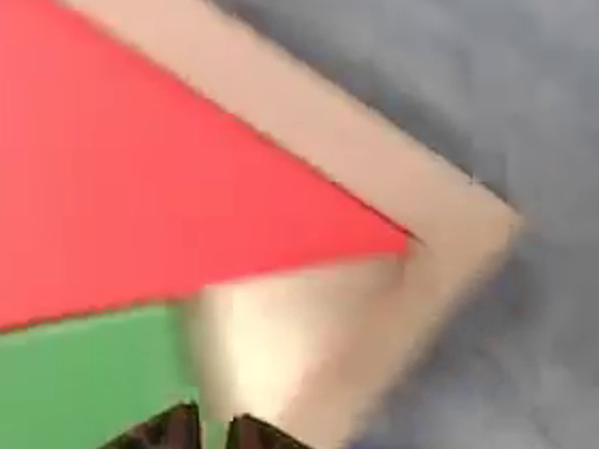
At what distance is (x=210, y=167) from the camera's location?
0.446 ft

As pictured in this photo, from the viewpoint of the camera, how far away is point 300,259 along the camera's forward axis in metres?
0.141

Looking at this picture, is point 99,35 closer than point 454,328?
Yes

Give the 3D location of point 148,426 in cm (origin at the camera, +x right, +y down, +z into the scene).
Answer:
(-1.9, 2.5, 11.8)

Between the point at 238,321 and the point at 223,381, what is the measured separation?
0.034ft

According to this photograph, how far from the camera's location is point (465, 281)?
5.76 inches

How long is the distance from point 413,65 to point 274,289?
0.126 ft

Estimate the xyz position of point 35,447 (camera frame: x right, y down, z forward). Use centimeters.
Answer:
(-4.1, 3.5, 14.8)

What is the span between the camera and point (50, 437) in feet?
0.485

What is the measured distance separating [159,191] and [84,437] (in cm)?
4.2

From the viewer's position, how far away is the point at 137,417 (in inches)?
5.84

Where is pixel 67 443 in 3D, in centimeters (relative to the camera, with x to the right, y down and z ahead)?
(-3.6, 3.4, 14.8)

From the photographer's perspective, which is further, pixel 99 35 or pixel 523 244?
pixel 523 244

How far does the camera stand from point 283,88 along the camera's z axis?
0.133m

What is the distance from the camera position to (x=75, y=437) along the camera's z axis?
0.487 ft

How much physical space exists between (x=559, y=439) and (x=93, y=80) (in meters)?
0.097

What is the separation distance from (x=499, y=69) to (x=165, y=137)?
4.9cm

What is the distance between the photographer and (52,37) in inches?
5.03

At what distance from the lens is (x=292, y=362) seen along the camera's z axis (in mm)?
149

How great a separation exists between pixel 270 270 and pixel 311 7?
1.49 inches
